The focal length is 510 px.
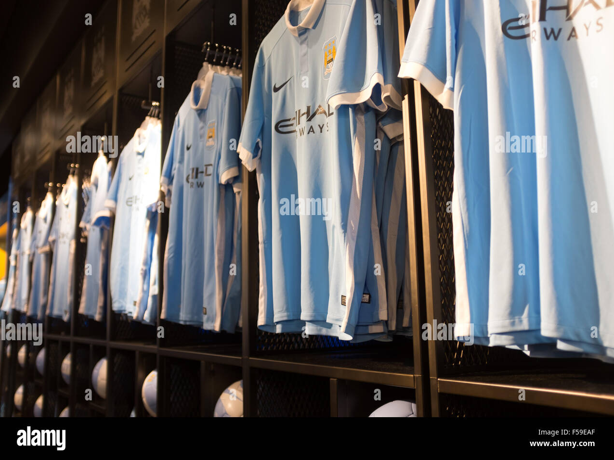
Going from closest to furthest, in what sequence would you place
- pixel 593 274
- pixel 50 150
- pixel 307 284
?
pixel 593 274, pixel 307 284, pixel 50 150

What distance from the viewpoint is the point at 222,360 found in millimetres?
1949

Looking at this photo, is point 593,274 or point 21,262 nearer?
point 593,274

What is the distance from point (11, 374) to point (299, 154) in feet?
17.3

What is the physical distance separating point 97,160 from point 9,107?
239cm

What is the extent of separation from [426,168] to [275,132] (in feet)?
2.40

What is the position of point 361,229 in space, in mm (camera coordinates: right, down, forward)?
(156, -2, 1440)

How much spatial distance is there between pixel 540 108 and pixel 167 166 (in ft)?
6.30

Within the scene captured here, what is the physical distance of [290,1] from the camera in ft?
6.53

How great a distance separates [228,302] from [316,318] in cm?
70

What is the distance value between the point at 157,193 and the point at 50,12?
204cm

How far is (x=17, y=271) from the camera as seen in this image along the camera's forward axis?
18.5 ft

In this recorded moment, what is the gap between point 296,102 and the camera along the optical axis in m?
1.69

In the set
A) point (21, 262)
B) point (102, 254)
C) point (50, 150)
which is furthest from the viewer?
point (21, 262)

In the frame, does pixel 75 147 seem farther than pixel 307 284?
Yes

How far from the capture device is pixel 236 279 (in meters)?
2.11

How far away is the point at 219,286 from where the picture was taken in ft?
6.86

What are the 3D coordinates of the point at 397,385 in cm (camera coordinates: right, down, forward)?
(21, 37, 120)

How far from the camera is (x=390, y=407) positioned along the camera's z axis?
54.2 inches

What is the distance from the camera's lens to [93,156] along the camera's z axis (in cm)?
421

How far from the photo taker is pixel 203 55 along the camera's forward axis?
2.74 m

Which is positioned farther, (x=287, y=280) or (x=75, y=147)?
(x=75, y=147)

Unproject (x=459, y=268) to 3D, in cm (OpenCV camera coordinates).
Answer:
(32, 8, 107)
